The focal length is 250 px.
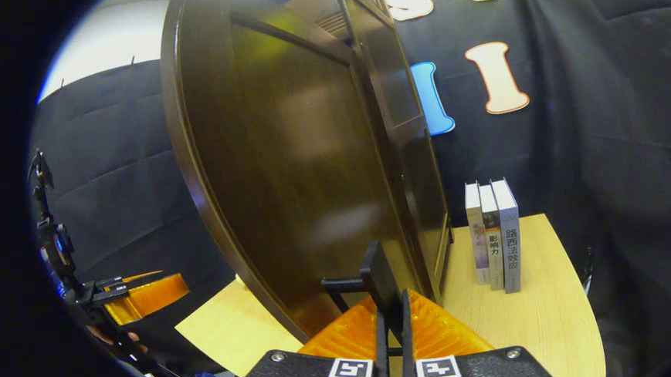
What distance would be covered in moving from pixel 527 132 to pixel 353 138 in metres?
0.76

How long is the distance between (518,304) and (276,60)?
1.871 ft

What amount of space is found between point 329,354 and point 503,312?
460mm

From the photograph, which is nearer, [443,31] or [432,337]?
[432,337]

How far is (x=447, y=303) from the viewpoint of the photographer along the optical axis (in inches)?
17.28

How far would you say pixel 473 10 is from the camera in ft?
1.86

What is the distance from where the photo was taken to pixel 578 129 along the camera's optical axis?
0.47 metres

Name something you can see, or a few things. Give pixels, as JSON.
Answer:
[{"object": "black cloth wall", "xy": [632, 130]}]

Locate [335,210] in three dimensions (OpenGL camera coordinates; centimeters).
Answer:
(0.0, -2.0, -19.7)

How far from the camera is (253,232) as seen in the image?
12.4 cm

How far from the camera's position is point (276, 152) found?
14.7 cm

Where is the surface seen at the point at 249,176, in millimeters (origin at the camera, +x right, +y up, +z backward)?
(-47, 7, -126)

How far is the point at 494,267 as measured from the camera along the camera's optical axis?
38.0cm

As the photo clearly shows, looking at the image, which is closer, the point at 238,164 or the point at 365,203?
the point at 238,164

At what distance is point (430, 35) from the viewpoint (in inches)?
25.92

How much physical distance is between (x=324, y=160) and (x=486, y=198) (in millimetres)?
356

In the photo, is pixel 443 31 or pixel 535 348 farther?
pixel 443 31

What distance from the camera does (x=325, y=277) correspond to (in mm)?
163
